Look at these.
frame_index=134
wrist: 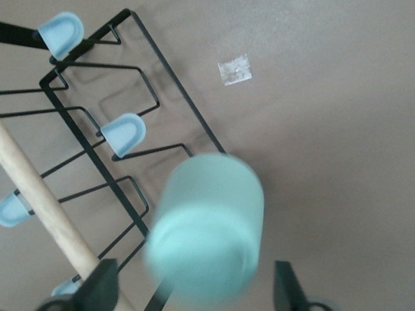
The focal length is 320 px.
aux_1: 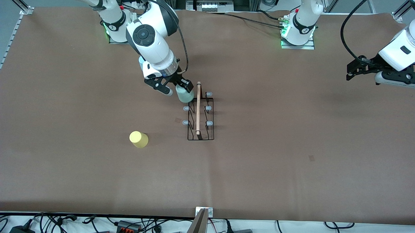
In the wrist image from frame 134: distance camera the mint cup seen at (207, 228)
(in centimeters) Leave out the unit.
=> 19.2
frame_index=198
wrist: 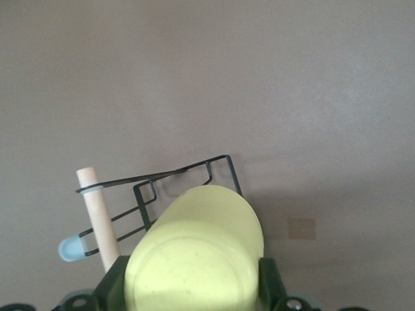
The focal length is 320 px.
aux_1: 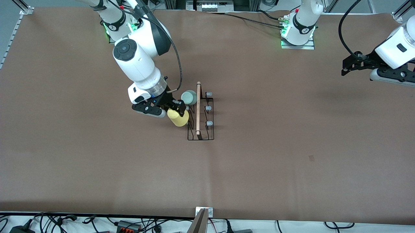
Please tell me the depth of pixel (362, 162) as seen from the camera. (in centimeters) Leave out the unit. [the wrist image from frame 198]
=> 32.9
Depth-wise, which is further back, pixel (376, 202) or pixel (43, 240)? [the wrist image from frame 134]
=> pixel (43, 240)
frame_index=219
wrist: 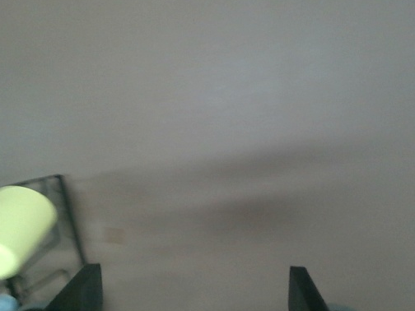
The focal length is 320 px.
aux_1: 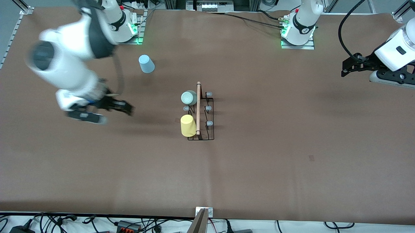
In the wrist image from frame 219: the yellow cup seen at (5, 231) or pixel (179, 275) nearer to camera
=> yellow cup seen at (5, 231)
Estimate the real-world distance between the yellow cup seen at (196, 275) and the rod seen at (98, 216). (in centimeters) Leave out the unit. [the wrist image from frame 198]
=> 12.8
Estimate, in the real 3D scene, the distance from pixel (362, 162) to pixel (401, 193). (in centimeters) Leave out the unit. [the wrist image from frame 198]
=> 4.9
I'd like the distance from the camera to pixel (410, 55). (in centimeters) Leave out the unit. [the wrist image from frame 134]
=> 27.6
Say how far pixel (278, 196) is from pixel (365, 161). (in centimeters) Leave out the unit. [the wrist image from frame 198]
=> 10.0
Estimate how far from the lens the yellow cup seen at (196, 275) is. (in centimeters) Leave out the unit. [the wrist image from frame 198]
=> 12.8
